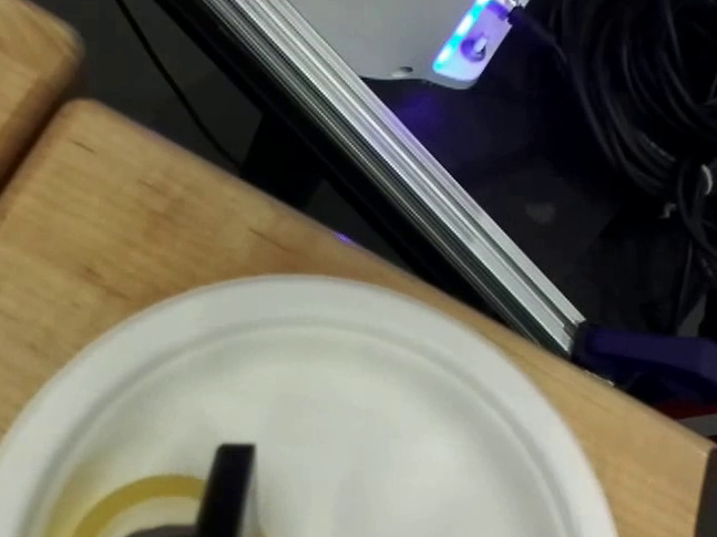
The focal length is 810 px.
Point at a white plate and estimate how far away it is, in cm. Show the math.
Position in the image: (434, 513)
Edges: (6, 436), (603, 497)
Size in pixels = √((603 − 6)² + (497 − 436)²) = 600 px
Real size ≈ 14.2 cm
Distance from the camera = focal length × real size ÷ size in pixels = 810 × 14.2 ÷ 600 = 19.2 cm
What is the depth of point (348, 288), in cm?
20.0
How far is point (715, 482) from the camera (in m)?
0.154
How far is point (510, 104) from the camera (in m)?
0.505
